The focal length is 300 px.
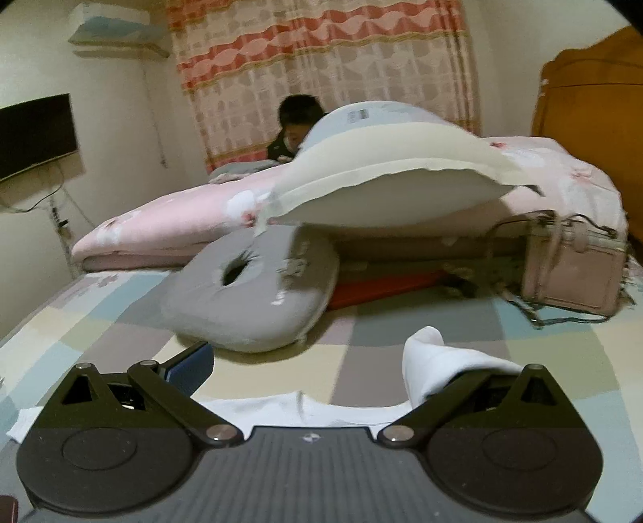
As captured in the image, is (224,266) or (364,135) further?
(224,266)

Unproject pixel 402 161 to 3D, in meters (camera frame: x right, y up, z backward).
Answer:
(0.124, 0.155, -0.370)

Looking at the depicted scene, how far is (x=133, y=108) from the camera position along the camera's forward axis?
5.971 feet

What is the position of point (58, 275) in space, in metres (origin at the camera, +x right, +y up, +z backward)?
(-1.515, 0.006, -1.325)

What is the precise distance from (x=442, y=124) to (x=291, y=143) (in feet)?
2.723

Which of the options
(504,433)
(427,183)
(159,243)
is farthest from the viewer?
(159,243)

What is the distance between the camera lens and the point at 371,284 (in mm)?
549

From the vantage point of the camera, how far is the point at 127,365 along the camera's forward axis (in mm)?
474

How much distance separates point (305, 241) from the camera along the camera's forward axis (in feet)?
1.822

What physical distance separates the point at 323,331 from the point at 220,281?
20.0 cm

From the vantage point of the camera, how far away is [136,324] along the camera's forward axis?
0.600 m

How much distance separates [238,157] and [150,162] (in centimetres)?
74.8

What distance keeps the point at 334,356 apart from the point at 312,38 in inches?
88.42

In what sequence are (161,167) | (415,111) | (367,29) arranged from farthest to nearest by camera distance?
(161,167)
(367,29)
(415,111)

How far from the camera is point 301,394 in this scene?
0.361 meters

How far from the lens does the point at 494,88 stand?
1542 mm

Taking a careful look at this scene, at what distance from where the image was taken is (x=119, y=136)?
5.696 ft

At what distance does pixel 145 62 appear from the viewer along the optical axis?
5.971 feet

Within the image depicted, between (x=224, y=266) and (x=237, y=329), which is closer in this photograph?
(x=237, y=329)

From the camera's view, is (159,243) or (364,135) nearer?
(364,135)

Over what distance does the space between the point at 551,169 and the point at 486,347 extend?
0.448 m

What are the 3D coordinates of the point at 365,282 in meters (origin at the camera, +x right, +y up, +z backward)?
(0.102, -0.011, -0.556)

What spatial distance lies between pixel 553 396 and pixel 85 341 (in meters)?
0.813
